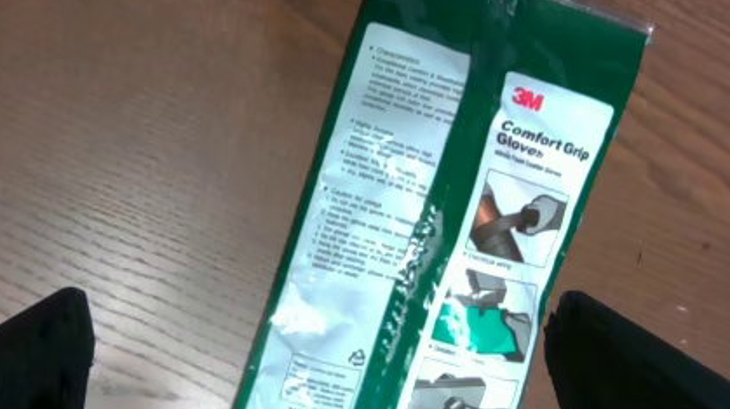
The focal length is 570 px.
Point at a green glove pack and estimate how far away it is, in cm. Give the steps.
Location: (488, 75)
Opposite edges: (307, 183), (558, 267)
Size in the image = √((558 - 307)² + (267 - 183)²) = 265 px
Physical size ≈ 13.3 cm
Distance = focal length × physical size / size in the image = 570 × 13.3 / 265 = 28.6 cm
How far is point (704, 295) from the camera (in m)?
0.297
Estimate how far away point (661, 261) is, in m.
0.293
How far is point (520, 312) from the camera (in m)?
0.272
